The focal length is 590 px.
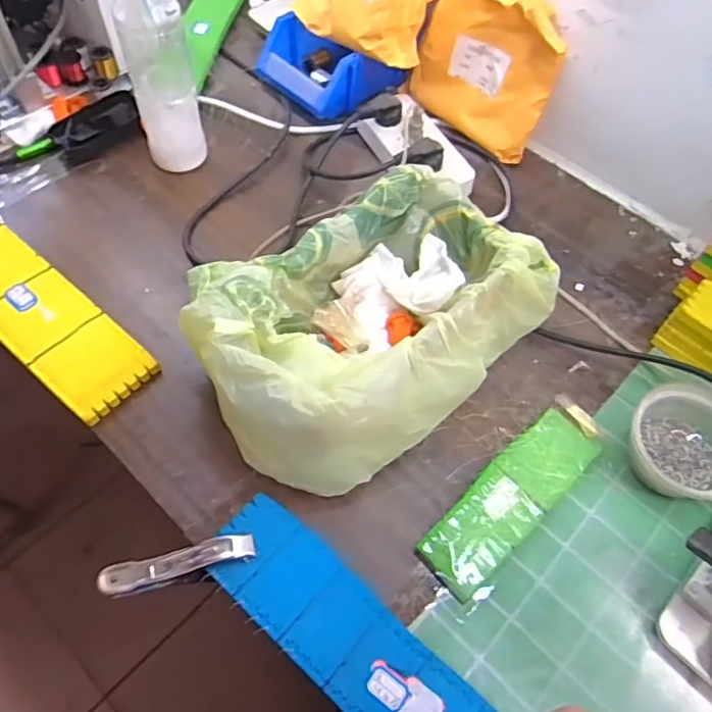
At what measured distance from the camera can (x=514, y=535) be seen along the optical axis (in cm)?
47.1

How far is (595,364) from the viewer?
0.57m

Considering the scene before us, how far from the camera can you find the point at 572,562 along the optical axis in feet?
1.54

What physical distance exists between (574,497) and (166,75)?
0.55m

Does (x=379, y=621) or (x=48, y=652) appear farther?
(x=48, y=652)

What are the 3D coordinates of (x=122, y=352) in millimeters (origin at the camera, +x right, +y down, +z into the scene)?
(-209, -3, 532)

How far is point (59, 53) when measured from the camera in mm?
688

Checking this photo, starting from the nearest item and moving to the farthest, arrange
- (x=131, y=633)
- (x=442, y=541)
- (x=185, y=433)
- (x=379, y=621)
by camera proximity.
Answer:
(x=379, y=621), (x=442, y=541), (x=185, y=433), (x=131, y=633)

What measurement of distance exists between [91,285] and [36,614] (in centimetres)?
73.0

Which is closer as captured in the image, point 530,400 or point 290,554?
point 290,554

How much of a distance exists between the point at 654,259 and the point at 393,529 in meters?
0.41

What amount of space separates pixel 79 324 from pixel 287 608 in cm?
31.8

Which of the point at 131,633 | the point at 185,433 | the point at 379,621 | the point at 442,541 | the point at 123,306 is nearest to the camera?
the point at 379,621

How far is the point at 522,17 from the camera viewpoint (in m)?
0.60

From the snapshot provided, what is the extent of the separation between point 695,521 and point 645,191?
0.36 m

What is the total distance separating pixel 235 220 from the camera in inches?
25.12

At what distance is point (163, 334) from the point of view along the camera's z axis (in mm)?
556

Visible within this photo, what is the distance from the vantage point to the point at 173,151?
64.4cm

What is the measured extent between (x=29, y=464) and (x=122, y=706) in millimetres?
433

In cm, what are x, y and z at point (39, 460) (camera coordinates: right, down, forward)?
(-55.9, 18.4, 104.7)

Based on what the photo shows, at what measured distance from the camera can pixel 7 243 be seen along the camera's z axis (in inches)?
23.18

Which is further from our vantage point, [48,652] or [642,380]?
[48,652]

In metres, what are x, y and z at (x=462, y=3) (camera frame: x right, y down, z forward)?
(0.116, -0.382, 0.644)
